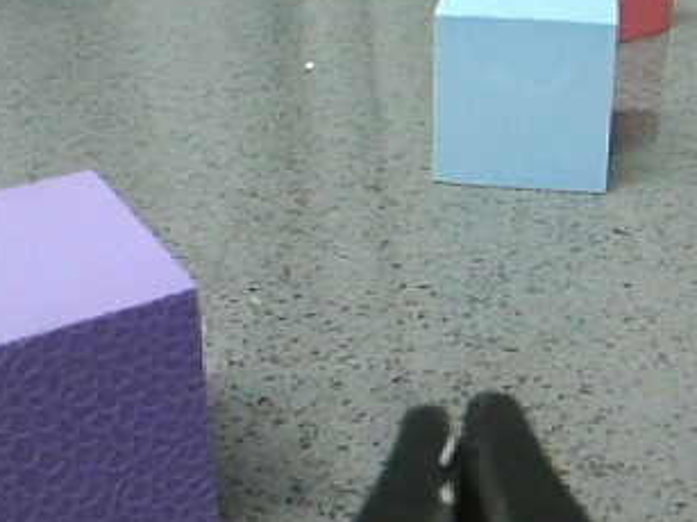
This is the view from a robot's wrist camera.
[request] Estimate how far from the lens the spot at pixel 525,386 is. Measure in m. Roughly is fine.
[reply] 0.28 m
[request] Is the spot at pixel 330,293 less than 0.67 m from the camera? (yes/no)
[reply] Yes
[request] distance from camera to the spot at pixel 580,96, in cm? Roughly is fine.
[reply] 36 cm
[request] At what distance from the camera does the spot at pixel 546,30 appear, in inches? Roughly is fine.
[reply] 14 in
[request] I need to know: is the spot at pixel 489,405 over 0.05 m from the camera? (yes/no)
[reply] Yes
